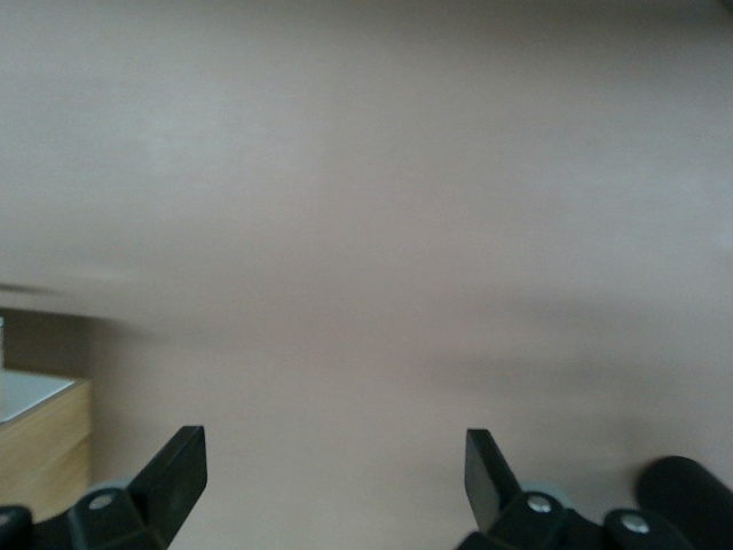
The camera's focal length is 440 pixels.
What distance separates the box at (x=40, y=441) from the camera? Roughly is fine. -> 49cm
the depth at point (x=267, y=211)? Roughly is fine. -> 52cm
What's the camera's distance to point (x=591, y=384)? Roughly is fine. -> 54cm
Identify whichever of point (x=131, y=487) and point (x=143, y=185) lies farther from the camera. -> point (x=143, y=185)
